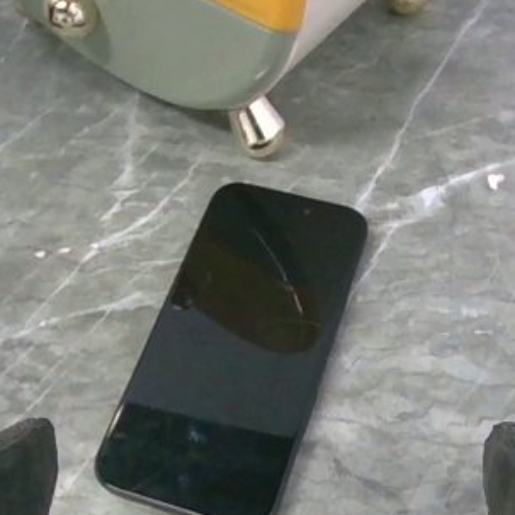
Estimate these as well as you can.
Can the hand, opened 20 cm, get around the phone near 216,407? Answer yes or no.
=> yes
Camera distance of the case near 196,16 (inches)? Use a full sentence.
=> The case near 196,16 appears at a camera distance of 10.8 in.
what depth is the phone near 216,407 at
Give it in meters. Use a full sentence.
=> The distance between the lens and the phone near 216,407 is 0.283 m.
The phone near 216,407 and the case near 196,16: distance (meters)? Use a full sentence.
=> The distance of the phone near 216,407 from the case near 196,16 is about 0.147 m.
